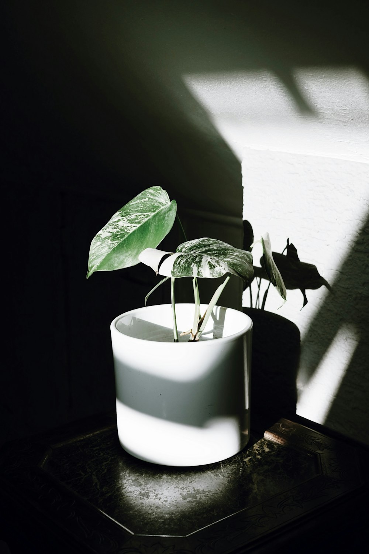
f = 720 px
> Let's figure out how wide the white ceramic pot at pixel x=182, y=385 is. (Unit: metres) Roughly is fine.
Looks like 0.15 metres.
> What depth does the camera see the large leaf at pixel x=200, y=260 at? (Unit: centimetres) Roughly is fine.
That's 70 centimetres.
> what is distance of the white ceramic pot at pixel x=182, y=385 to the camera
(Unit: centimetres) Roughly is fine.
Its depth is about 76 centimetres.
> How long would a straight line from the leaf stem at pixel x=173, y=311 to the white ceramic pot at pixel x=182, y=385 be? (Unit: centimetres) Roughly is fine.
Around 10 centimetres.
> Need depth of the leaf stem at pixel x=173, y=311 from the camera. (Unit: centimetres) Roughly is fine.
Its depth is about 83 centimetres.
